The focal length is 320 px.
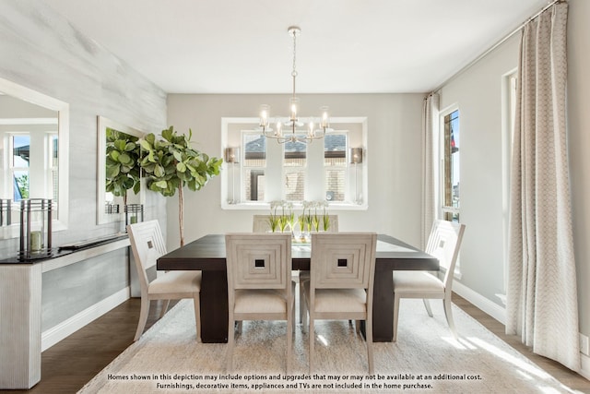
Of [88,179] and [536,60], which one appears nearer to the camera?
[536,60]

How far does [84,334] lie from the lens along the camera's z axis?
2705 mm

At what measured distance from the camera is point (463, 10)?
8.25 feet

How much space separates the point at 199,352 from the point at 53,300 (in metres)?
1.28

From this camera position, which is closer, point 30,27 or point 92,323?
point 30,27

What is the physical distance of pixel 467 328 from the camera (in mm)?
2807

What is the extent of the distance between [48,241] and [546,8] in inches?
158

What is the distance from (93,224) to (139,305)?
3.35ft

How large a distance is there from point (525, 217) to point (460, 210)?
51.9 inches

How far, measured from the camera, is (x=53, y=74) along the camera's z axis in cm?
253

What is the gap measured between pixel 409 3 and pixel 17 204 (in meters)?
3.22

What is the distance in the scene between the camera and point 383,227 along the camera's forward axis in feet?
15.2

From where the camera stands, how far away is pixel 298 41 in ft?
9.88

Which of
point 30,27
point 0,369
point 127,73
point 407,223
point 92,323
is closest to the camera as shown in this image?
point 0,369

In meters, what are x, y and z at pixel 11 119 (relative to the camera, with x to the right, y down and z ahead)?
(-1.96, -0.54, 2.19)

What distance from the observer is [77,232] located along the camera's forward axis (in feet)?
9.26

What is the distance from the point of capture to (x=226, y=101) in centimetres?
465

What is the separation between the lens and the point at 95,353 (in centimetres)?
238

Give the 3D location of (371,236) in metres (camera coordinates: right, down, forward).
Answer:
(0.50, 0.25, 2.03)

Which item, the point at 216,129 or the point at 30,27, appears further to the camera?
the point at 216,129

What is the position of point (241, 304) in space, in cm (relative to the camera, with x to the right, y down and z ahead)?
(-36, 72, 212)

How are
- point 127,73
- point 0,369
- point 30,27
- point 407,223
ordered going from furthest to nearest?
point 407,223
point 127,73
point 30,27
point 0,369

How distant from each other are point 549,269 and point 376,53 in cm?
245
